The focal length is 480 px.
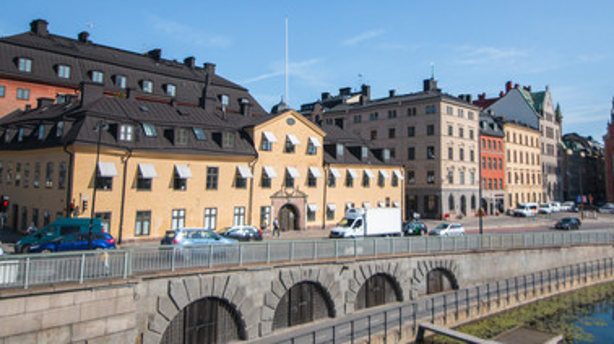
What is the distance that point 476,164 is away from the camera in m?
68.1

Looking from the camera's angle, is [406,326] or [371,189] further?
[371,189]

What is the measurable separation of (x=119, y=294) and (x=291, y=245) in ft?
26.7

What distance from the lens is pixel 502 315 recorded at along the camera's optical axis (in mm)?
28588

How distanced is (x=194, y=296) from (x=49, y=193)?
20.5 m

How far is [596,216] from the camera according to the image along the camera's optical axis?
6478cm

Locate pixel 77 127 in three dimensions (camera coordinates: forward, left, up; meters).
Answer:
(33.48, 15.16, 3.06)

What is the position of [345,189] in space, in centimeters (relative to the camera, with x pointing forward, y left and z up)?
(4876, -401, -169)

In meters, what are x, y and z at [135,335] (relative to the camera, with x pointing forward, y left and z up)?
(17.29, 5.69, -5.46)

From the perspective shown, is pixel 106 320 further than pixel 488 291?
No

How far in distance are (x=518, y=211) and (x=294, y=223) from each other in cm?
3767

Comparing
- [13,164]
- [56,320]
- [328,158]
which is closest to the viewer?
[56,320]

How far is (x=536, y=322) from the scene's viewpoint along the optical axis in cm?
2775

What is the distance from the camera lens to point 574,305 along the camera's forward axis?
31740 millimetres

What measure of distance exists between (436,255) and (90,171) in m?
23.1

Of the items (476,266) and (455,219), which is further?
(455,219)

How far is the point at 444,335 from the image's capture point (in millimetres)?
22724

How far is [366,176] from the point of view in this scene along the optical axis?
166 feet

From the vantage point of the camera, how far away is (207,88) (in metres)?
54.0

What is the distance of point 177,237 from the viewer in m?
27.2

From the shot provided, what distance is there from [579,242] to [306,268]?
89.7ft

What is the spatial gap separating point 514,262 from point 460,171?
3245 centimetres

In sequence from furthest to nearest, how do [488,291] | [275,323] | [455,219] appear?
[455,219]
[488,291]
[275,323]
